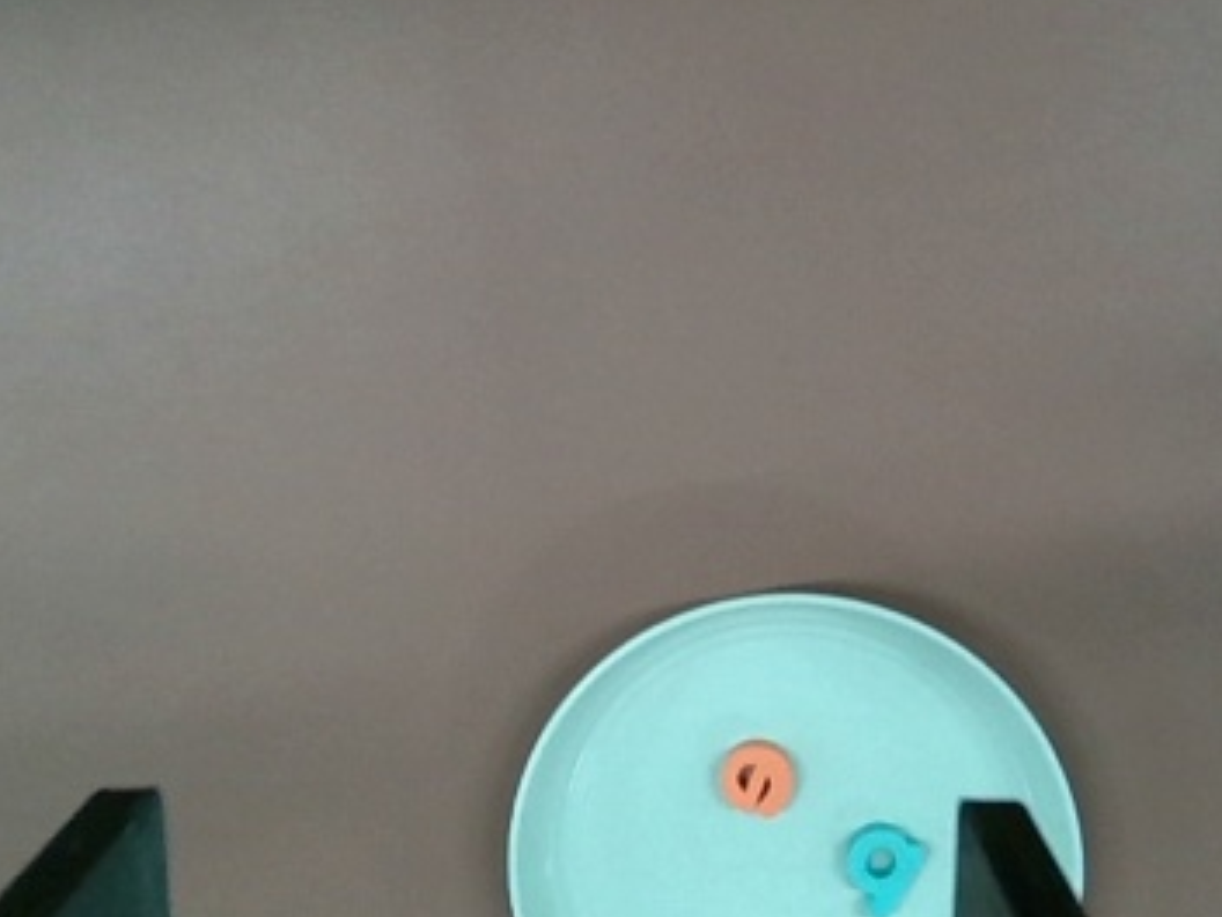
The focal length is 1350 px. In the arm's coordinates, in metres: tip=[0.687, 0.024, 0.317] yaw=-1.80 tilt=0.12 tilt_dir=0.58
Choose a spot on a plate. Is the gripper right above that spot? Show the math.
Plate: at (678, 915)
Going straight down, the gripper lands at: (699, 475)
Offset right in the image ≈ -0.009 m
Offset up in the image ≈ -0.161 m
Image right, in the arm's axes = (cos(yaw), sin(yaw)) = (cos(-1.80), sin(-1.80)) = (-0.227, -0.974)
Image up, in the arm's axes = (-sin(yaw), cos(yaw)) = (0.974, -0.227)
Move = offset right × image right + offset up × image up = -0.009 × (-0.227, -0.974) + (-0.161) × (0.974, -0.227) = (-0.155, 0.045) m
New position = tip + move = (0.687, 0.024) + (-0.155, 0.045) = (0.532, 0.069) m
Length of the move = √((-0.155)² + 0.045²) = 0.161 m
Lined up (within 0.02 m)? 0.161 ≥ 0.02, so no
